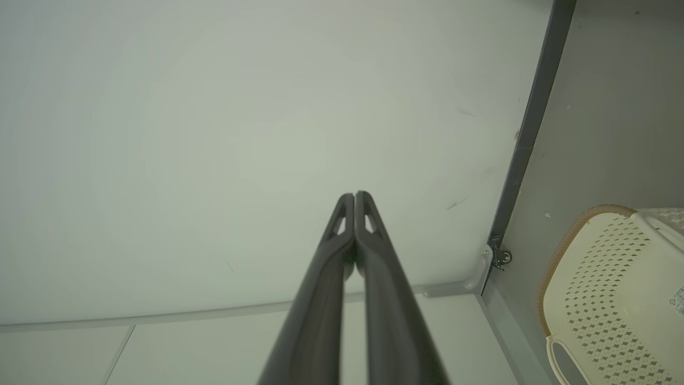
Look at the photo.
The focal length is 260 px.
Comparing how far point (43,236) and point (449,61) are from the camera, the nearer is point (449,61).
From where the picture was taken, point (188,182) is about 60.3cm away.
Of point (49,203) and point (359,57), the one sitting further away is point (49,203).
